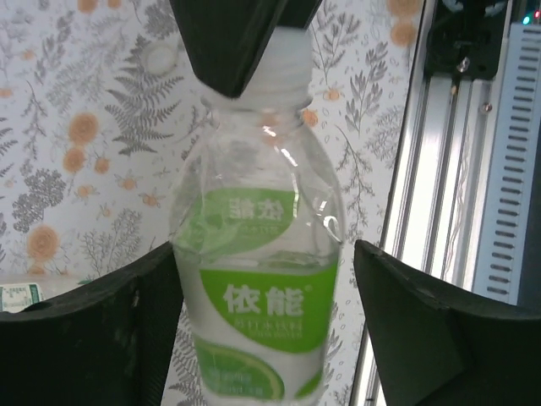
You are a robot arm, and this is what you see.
Q: Distance of the point at column 527, row 46 from the lens?
A: 13.6 in
Q: how far the green-label bottle seen at column 262, row 295 from the point at column 527, row 46
A: 16.4 in
Q: i need the depth for the point at column 423, row 391
A: 3.2 in
Q: Distance of the green-label bottle seen at column 262, row 295 from the lens?
A: 4.0 in
Q: Is it the case that the point at column 240, row 83 is closer to the camera than the point at column 329, row 365?
A: Yes
Q: Would you say the point at column 144, row 283 sits under 6 in away from the camera?
A: Yes
